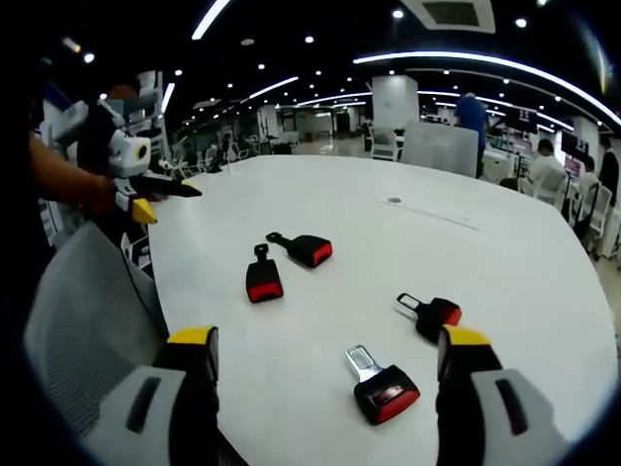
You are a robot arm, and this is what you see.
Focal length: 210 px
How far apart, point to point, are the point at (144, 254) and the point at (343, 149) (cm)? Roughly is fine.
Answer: The segment joining the point at (144, 254) and the point at (343, 149) has a length of 534 cm.
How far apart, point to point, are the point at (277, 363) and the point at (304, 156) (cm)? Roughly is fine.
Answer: The segment joining the point at (277, 363) and the point at (304, 156) has a length of 141 cm.
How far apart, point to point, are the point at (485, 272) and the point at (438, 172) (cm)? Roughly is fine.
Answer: The segment joining the point at (485, 272) and the point at (438, 172) has a length of 76 cm.
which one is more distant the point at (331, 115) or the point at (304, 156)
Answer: Ranking the point at (331, 115) and the point at (304, 156) by depth, the farther comes out as the point at (331, 115).
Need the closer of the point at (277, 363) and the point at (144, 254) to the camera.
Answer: For the point at (277, 363) versus the point at (144, 254), closer to the camera is the point at (277, 363).
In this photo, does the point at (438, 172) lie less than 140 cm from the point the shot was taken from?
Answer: yes
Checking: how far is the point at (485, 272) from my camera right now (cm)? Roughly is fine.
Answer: The point at (485, 272) appears at a camera distance of 26 cm.
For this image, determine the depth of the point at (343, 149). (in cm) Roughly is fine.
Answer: The z-distance from the camera to the point at (343, 149) is 523 cm.
